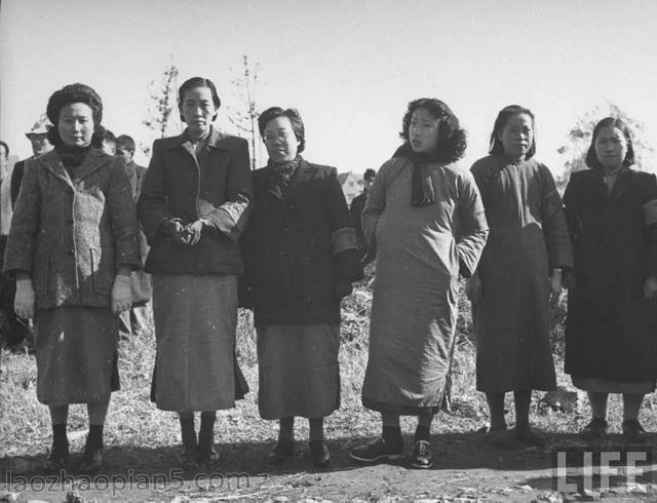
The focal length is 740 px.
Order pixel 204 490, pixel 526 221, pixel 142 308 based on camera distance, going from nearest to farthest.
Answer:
pixel 204 490 → pixel 526 221 → pixel 142 308

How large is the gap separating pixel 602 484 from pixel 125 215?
3.01m

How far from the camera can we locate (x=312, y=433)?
4375 millimetres

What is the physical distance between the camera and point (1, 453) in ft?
14.9

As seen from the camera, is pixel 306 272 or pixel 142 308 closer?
pixel 306 272

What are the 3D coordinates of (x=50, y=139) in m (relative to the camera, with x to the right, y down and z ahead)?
(-1.59, -0.64, 4.23)

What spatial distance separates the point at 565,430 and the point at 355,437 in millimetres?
1526

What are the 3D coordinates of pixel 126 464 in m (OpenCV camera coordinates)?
(-1.19, 1.25, 4.35)

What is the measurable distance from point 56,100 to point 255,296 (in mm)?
1574

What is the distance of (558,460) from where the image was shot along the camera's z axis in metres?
4.39

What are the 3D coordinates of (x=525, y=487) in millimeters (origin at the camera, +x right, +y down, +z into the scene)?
(1031, 1235, 3879)

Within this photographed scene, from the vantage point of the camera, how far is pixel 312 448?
4355mm

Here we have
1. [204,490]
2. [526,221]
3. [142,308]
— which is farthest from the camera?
[142,308]

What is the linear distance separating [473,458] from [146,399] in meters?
2.65

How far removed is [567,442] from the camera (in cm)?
489

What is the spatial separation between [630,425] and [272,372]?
2.47m

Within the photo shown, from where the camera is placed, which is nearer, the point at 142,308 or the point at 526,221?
the point at 526,221

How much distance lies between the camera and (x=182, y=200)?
4266 mm

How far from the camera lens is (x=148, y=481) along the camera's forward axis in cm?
400

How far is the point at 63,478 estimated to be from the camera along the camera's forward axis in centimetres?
398

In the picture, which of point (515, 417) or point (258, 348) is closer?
point (258, 348)

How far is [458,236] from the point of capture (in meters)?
4.56

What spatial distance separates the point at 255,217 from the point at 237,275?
1.23 ft
